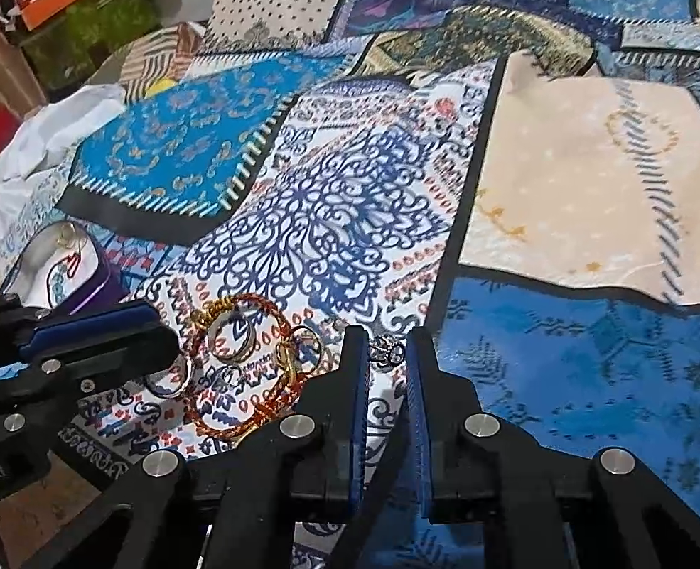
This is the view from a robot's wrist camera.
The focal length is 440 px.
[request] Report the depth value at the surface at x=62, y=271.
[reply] 25.7 cm
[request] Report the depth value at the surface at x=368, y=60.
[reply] 40.5 cm
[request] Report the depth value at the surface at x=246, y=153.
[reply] 31.1 cm
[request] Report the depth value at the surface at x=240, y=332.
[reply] 18.3 cm
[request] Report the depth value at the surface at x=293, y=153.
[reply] 30.8 cm
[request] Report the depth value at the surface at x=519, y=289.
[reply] 16.7 cm
